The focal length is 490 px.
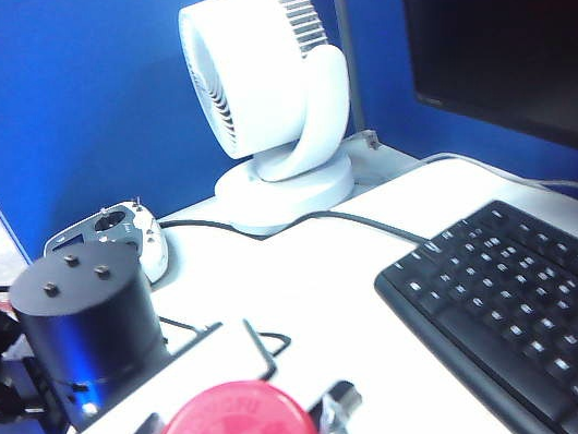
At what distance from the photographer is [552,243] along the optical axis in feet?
1.33

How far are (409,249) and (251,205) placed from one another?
9.57 inches

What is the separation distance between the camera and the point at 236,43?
563 mm

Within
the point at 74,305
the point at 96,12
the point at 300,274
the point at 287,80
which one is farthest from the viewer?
the point at 96,12

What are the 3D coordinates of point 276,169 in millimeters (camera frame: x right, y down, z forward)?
(-17, -66, 685)

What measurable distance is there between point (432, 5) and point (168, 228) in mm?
519

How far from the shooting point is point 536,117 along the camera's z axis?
0.35 m

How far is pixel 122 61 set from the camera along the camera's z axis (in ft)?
2.28

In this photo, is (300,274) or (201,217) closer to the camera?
(300,274)

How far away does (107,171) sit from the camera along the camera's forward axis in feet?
2.44

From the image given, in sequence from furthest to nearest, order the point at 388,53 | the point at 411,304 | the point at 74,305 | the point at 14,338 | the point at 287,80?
the point at 388,53 > the point at 287,80 > the point at 411,304 > the point at 14,338 > the point at 74,305

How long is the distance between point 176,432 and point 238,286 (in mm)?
427

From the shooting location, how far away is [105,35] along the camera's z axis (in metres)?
0.67

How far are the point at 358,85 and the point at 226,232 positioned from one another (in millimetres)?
349

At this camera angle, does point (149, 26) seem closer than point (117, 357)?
No

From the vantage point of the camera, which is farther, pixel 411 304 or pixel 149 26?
pixel 149 26

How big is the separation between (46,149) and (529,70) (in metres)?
0.61

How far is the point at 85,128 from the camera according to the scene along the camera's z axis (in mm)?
705

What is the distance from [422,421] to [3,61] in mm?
636

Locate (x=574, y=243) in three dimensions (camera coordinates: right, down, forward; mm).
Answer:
(227, 21, 397)

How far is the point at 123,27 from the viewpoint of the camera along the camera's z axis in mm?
680

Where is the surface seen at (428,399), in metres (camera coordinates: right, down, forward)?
(0.099, 0.130, 0.352)

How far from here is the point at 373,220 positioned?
1.784 ft
